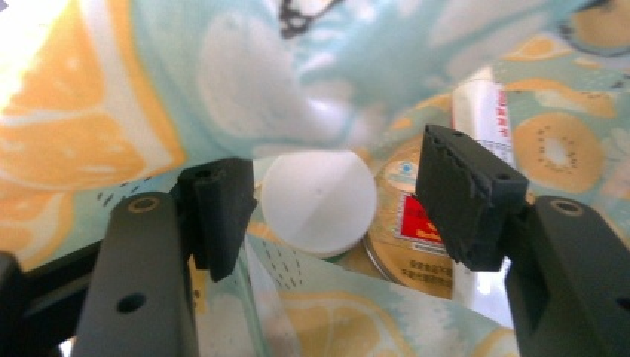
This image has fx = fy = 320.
[request] Estimate the camera's range to the surface at x=498, y=121.
[reply] 13.5 centimetres
[request] What's the z-distance of the surface at x=418, y=267 from the camera?
[reply] 13.2 centimetres
[request] Along the viewing direction, how far away is the surface at x=572, y=97?
[reply] 18.0 centimetres
[request] The surface at x=504, y=231: more than 3 centimetres from the lens or not? (Y/N)
[reply] Y
[request] What's the distance from my viewpoint to the surface at x=485, y=112?
[reply] 13.5 centimetres
[request] Determine the distance from the surface at x=485, y=112 to the surface at x=189, y=203.
[reply] 12.3 centimetres
[request] What is the Euclidean distance between the surface at x=569, y=302 and the surface at x=498, y=121?
[reply] 10.6 centimetres
[request] Is the surface at x=189, y=203 nearer to the camera than the surface at x=569, y=302, or the other way round?
[reply] the surface at x=569, y=302
